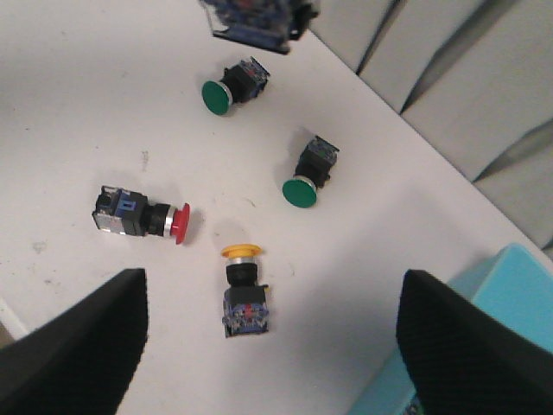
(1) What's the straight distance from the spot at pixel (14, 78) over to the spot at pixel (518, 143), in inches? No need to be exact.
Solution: approx 21 inches
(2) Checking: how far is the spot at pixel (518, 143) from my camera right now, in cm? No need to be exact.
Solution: About 48 centimetres from the camera.
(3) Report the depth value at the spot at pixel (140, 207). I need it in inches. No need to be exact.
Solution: Estimated at 15 inches.
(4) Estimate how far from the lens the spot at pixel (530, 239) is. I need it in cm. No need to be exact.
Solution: Estimated at 54 centimetres.
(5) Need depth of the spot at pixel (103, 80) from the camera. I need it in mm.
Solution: 461 millimetres.
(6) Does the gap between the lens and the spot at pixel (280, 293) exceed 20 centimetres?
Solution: yes
